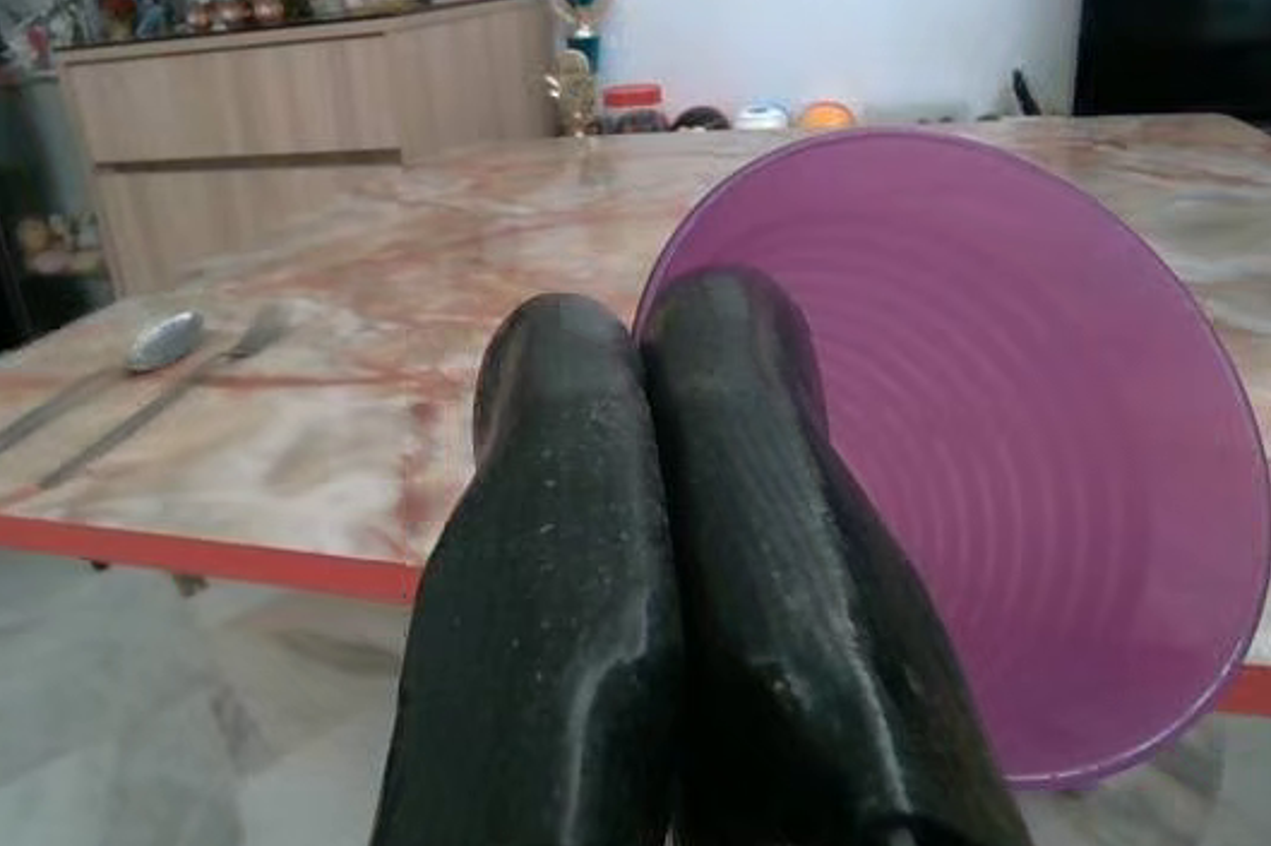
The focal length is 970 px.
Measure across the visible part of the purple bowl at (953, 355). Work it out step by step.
Actual span ≈ 7.6 cm
Endpoints: (784, 146), (1221, 686)
Apparent span = sqrt((1221 - 784)^2 + (686 - 146)^2) = 695 px
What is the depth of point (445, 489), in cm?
40.3
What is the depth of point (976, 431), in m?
0.139
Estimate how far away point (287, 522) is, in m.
0.390
